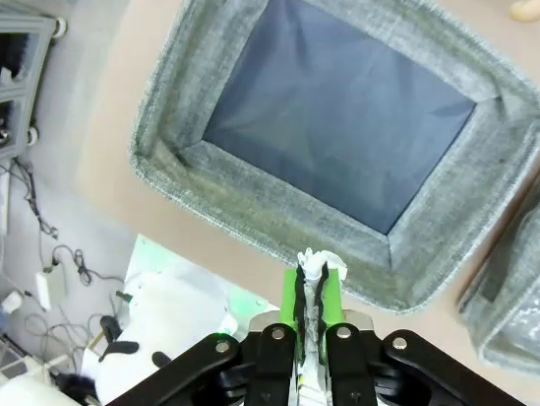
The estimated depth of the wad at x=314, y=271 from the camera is 14.1 cm.
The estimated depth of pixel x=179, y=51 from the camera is 25.9 cm.
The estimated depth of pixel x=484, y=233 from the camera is 24.4 cm.
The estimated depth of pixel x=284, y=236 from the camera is 32.1 cm.
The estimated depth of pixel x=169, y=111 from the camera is 31.4 cm.
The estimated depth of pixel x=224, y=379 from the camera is 10.0 cm.
